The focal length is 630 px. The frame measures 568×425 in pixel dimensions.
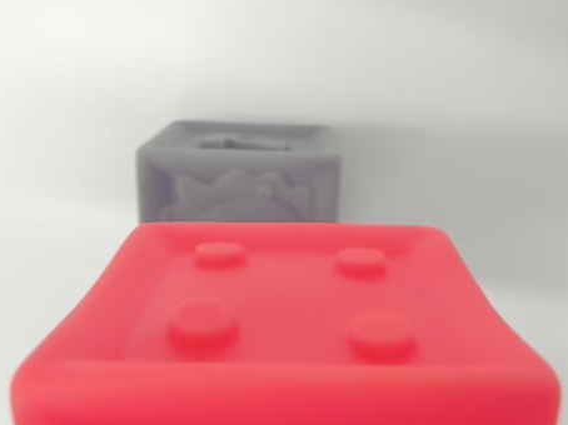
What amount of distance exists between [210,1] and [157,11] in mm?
18

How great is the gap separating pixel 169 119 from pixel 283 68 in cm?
4.2

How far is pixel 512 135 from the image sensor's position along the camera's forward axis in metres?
0.215

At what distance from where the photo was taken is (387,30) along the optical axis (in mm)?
208

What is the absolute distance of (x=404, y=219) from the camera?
0.224m

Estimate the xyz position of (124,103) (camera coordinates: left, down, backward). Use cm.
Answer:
(5.4, -3.7, -21.6)

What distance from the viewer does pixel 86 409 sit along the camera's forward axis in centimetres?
6.5

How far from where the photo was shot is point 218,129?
0.702 feet

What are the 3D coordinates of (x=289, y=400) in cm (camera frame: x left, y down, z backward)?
(-0.1, 2.0, -6.5)

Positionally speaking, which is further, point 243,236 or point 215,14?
point 215,14

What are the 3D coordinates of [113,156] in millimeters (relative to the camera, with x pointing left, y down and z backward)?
(59, -19, -221)

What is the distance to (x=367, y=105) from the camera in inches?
8.43

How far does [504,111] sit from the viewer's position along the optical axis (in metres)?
0.213

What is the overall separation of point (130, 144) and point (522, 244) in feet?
0.466

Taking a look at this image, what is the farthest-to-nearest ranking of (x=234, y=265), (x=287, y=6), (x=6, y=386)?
1. (x=6, y=386)
2. (x=287, y=6)
3. (x=234, y=265)

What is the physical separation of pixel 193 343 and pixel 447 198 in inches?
6.57

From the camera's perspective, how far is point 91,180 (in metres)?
0.223

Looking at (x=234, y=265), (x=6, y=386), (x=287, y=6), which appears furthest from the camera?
(x=6, y=386)

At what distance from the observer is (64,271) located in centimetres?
23.2

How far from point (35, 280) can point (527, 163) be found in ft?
0.590

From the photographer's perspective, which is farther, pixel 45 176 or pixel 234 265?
pixel 45 176

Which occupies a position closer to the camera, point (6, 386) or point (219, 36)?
point (219, 36)
